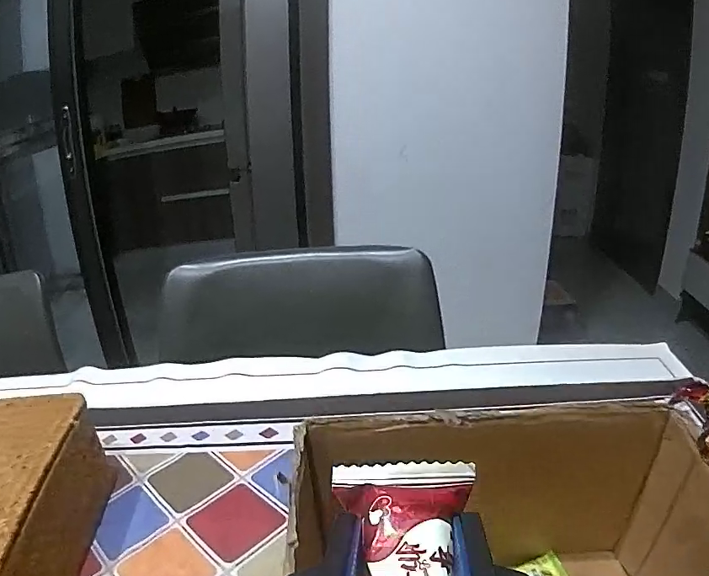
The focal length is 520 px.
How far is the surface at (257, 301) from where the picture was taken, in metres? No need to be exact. 0.66 metres
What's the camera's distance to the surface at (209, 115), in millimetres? 3300 millimetres
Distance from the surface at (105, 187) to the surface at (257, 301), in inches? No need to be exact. 120 inches
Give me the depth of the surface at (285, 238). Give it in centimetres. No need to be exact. 151 centimetres
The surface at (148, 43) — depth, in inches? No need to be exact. 120 inches
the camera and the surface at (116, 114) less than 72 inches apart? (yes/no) no
